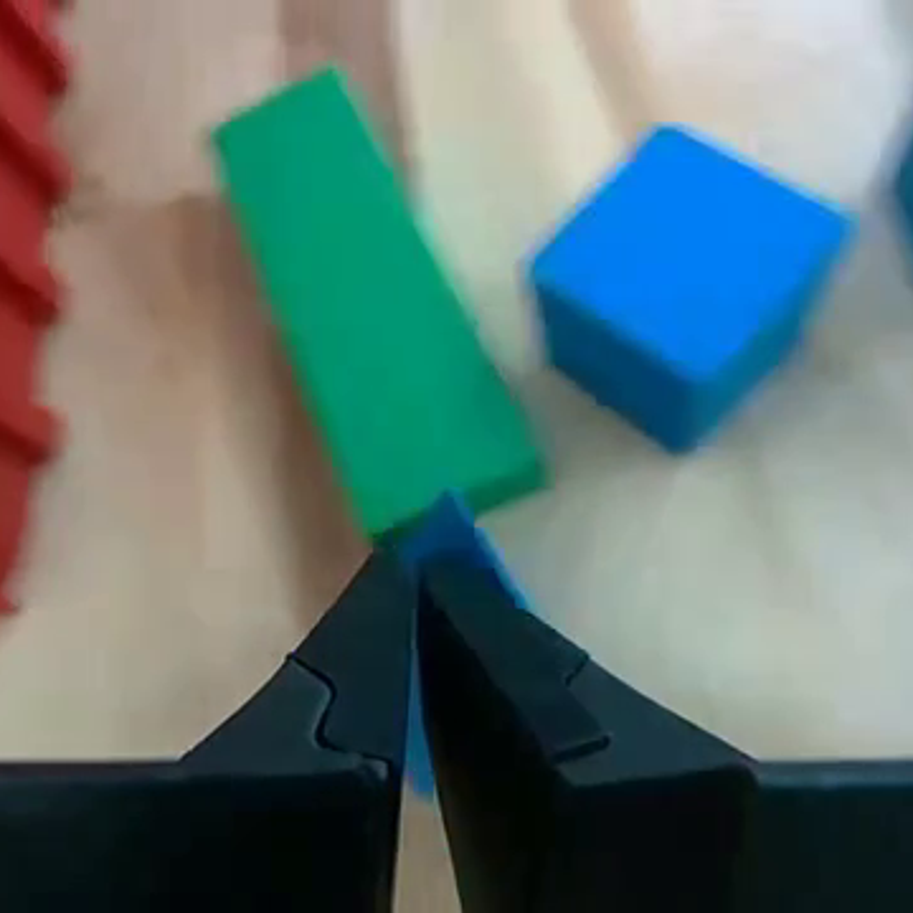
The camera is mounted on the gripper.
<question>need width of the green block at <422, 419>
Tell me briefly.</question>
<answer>2.9 cm or so.</answer>
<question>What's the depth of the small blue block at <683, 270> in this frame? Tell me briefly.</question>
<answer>About 10.8 cm.</answer>
